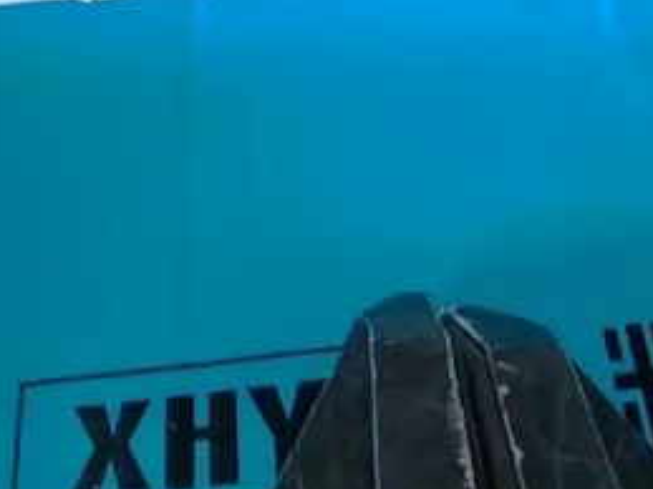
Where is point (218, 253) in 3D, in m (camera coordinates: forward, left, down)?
(0.124, 0.013, 0.001)

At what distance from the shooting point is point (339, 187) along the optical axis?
0.127 meters

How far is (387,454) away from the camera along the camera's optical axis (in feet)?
0.225

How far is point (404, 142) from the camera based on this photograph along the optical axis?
5.07 inches

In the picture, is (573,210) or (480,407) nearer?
(480,407)

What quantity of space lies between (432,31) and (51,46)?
0.053 metres

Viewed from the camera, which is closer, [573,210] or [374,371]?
[374,371]

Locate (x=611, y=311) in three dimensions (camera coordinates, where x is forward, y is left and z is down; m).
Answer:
(0.113, -0.033, 0.008)

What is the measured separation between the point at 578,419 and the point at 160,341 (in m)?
0.060

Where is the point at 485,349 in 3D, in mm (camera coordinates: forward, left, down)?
(78, -13, 8)

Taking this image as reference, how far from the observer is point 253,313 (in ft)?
0.390

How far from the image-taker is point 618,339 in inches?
4.38

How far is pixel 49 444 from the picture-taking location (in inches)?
4.42

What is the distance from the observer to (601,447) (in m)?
0.070

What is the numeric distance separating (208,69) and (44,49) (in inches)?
0.94

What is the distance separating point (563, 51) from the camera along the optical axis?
13.3 centimetres

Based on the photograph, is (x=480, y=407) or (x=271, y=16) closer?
(x=480, y=407)

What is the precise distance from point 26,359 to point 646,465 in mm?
76

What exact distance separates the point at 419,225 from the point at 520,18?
3.5 centimetres

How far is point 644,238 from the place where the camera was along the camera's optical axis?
4.63 inches
